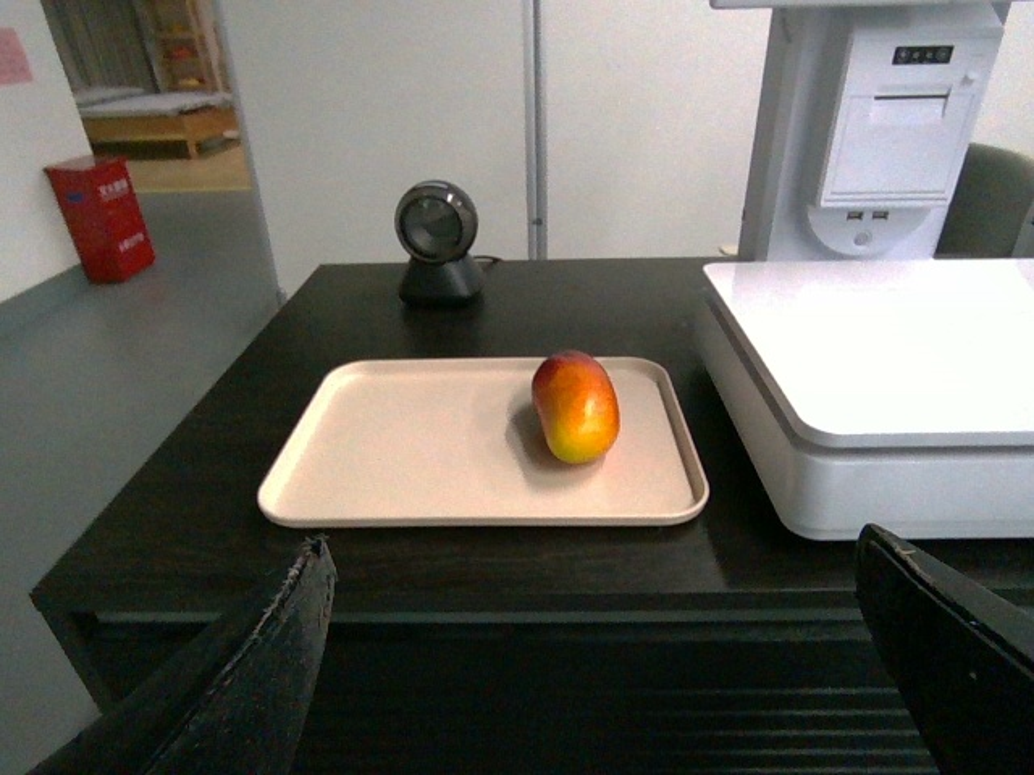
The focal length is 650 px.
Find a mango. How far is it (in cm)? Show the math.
Pixel: (577, 406)
Edges: (538, 420), (616, 395)
Apparent size = √((616 − 538)² + (420 − 395)²) = 82 px
Actual size ≈ 5.9 cm
Distance from the camera = focal length × actual size ÷ apparent size = 650 × 5.9 ÷ 82 = 46.8 cm
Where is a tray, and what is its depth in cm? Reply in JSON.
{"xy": [406, 452], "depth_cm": 49.4}
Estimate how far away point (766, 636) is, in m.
0.37
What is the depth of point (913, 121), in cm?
56.2
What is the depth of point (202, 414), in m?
0.56
